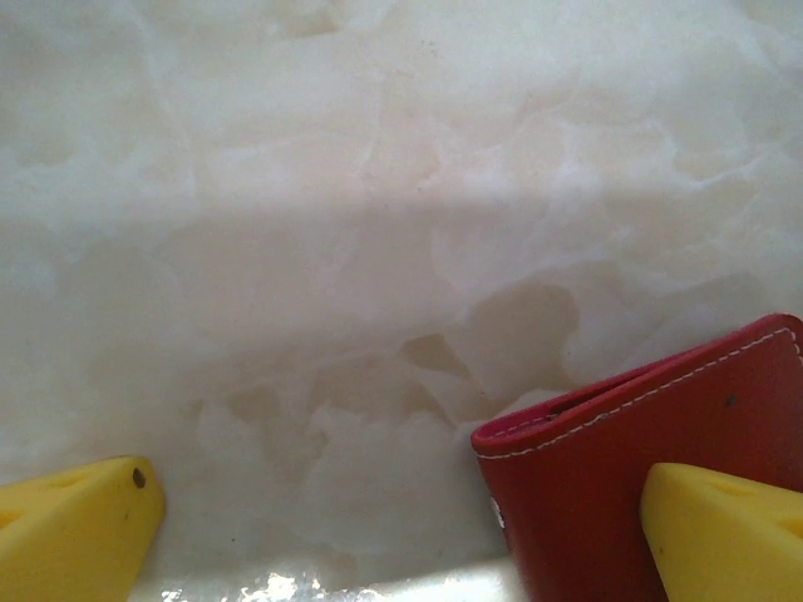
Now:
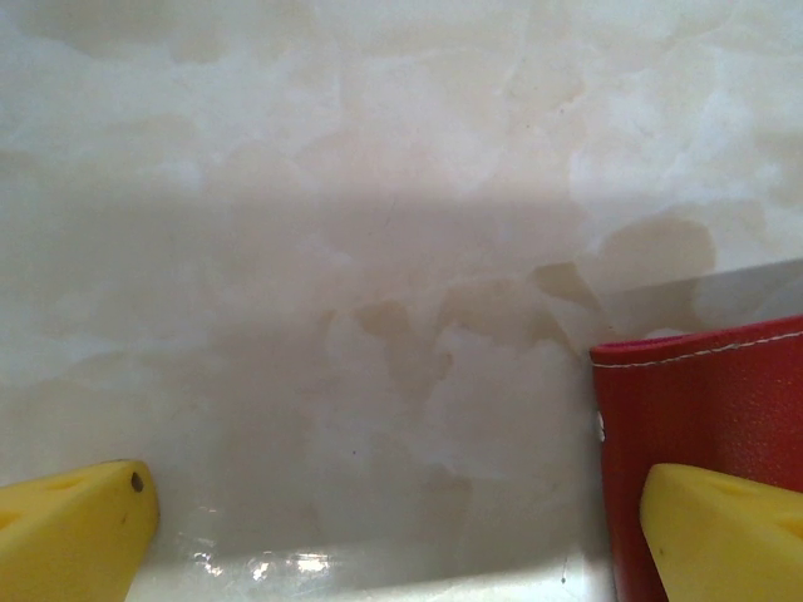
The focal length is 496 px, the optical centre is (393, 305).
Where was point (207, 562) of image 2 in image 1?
out of view
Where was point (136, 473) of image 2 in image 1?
on the gripper
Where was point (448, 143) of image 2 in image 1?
[308, 227]
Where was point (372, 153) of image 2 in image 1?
[231, 242]
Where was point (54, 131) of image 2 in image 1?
out of view
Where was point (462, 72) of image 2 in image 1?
[317, 157]
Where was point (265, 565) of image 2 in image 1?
out of view
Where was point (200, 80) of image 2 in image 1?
[48, 181]
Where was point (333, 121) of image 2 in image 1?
[189, 213]
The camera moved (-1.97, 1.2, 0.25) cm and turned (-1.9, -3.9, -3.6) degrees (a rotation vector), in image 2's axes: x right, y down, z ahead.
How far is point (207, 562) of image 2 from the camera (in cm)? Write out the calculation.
In image 1: out of view, so can't triangulate
Depth ≈ 9.5 cm
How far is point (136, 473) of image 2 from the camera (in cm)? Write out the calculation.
In image 1: it moves with the camera, so can't triangulate
Depth ≈ 8.9 cm
